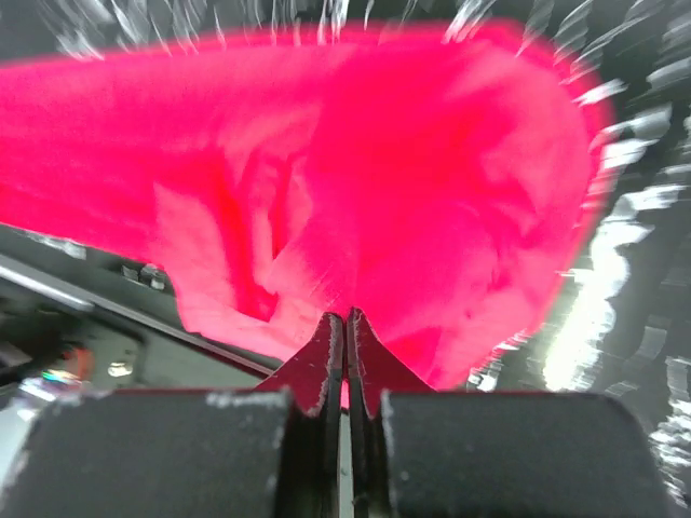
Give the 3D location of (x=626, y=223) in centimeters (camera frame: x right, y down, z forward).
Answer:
(21.3, -3.1, 32.3)

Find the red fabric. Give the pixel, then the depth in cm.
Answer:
(357, 162), 33.0 cm

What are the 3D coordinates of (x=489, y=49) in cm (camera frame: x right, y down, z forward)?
(10.2, -15.6, 30.5)

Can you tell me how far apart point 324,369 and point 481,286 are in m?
0.267

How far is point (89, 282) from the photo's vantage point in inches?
16.48

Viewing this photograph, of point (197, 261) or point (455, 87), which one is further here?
point (197, 261)

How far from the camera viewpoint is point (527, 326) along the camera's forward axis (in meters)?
0.350

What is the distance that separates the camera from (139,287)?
40.4 centimetres

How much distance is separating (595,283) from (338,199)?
0.216 metres

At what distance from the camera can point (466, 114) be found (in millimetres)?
312

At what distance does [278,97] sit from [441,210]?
154 mm

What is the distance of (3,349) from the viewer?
1.156 feet

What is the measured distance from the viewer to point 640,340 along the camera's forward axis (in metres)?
0.340

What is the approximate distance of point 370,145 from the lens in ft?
1.075

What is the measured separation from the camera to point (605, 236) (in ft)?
1.073

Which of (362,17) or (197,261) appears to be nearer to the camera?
(362,17)

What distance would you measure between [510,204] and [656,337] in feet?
0.537

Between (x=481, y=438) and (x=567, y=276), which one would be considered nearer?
(x=481, y=438)
